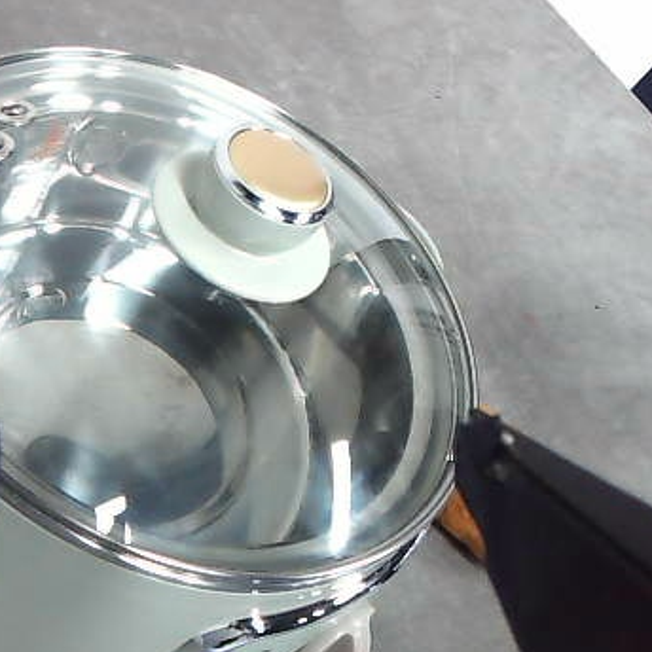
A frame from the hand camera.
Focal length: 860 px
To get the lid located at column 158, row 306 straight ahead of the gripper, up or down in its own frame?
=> For pointing at the lid located at column 158, row 306, the required vertical shift in the gripper's frame is down.
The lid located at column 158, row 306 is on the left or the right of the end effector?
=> To bring the tool in line with the lid located at column 158, row 306, nudge it left.
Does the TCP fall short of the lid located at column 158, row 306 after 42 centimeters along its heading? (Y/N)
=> N
